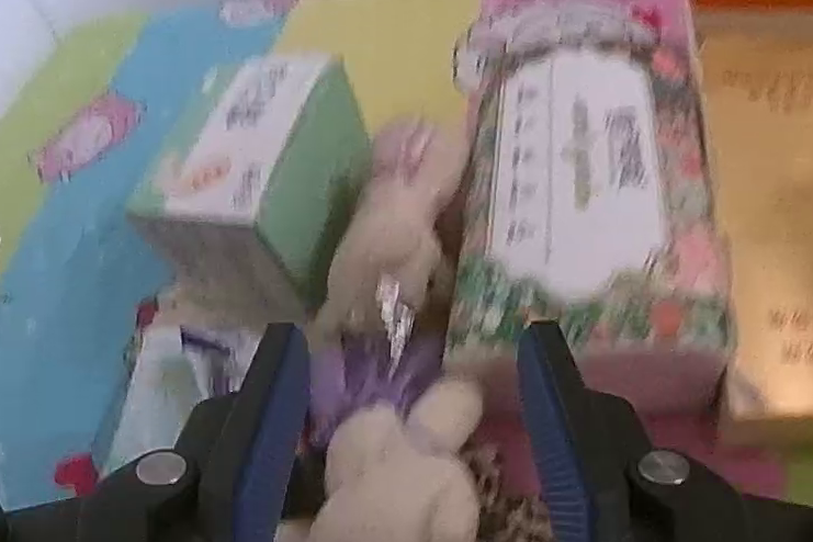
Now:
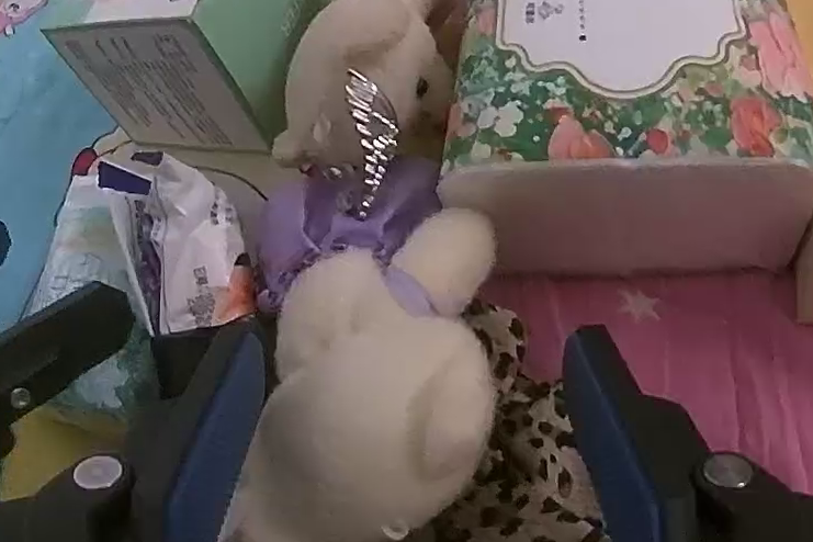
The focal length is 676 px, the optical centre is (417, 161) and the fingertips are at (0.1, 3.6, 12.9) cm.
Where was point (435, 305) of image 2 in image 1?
[438, 446]
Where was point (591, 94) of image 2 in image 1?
[552, 299]
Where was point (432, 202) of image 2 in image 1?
[438, 371]
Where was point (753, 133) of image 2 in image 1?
[665, 327]
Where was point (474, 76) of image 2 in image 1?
[468, 283]
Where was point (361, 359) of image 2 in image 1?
[385, 480]
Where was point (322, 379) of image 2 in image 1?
[357, 494]
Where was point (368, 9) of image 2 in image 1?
[391, 231]
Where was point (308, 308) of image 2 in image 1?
[348, 446]
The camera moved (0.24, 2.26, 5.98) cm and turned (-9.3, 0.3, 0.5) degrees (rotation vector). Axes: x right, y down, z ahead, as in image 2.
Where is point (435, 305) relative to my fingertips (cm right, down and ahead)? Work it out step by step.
Match in image 1: (438, 446)
Lens distortion: too large to triangulate
Estimated depth ≈ 13.0 cm
Right of the camera = (x − centre x) × depth / focal length = (435 − 417) × 13.0 / 676 = 0.3 cm
Down from the camera = (y − centre y) × depth / focal length = (305 − 161) × 13.0 / 676 = 2.8 cm
Offset = (right, down, depth) − fingertips = (0.3, 2.8, 13.0) − (0.1, 3.6, 12.9) = (0.2, -0.8, 0.1) cm
Between the fingers? yes
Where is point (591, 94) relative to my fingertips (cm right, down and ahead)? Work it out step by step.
Match in image 1: (552, 299)
Lens distortion: too large to triangulate
Estimated depth ≈ 13.5 cm
Right of the camera = (x − centre x) × depth / focal length = (591 − 417) × 13.5 / 676 = 3.5 cm
Down from the camera = (y − centre y) × depth / focal length = (94 − 161) × 13.5 / 676 = -1.3 cm
Offset = (right, down, depth) − fingertips = (3.5, -1.3, 13.5) − (0.1, 3.6, 12.9) = (3.4, -4.9, 0.6) cm
Between the fingers? no
